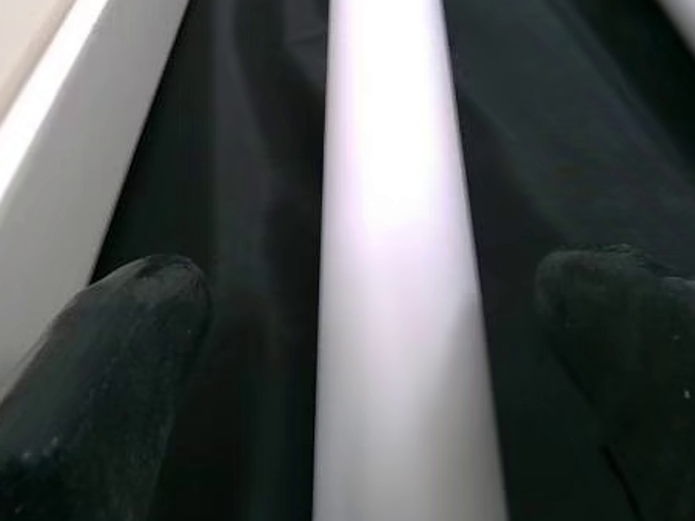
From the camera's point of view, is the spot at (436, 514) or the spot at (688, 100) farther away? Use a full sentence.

Checking the spot at (688, 100) against the spot at (436, 514), the farther from the camera turns out to be the spot at (688, 100).

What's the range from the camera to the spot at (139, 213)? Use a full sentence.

As far as I can tell, the spot at (139, 213) is 147 mm from the camera.

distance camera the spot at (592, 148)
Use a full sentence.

The spot at (592, 148) lies at roughly 159 mm from the camera.

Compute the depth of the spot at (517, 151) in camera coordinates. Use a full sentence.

The spot at (517, 151) lies at roughly 159 mm from the camera.

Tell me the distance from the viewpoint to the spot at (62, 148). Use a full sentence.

From where the picture was taken, the spot at (62, 148) is about 118 mm away.

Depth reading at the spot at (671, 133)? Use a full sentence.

As far as I can tell, the spot at (671, 133) is 161 mm from the camera.

